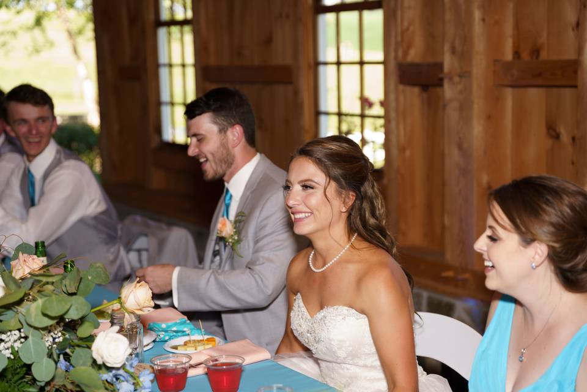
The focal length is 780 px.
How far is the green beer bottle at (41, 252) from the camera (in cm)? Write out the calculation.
Edges: (40, 240), (43, 264)
True span ~ 8.2 cm
Span in pixels = sqrt((43 - 40)**2 + (264 - 240)**2) = 24 px
Distance = focal length * true span / span in pixels = 780 * 8.2 / 24 = 266.5 cm
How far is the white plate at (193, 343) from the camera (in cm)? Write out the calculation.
Edges: (164, 348), (223, 341)
True span ~ 18.9 cm
Span in pixels = sqrt((223 - 164)**2 + (348 - 341)**2) = 59 px
Distance = focal length * true span / span in pixels = 780 * 18.9 / 59 = 249.9 cm
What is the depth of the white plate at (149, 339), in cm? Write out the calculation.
Edges: (148, 329), (148, 346)
True span ~ 5.2 cm
Span in pixels = 346 - 329 = 17 px
Distance = focal length * true span / span in pixels = 780 * 5.2 / 17 = 238.6 cm
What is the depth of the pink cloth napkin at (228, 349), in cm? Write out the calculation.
Edges: (188, 371), (270, 353)
True span ~ 24.9 cm
Span in pixels = sqrt((270 - 188)**2 + (371 - 353)**2) = 84 px
Distance = focal length * true span / span in pixels = 780 * 24.9 / 84 = 231.2 cm
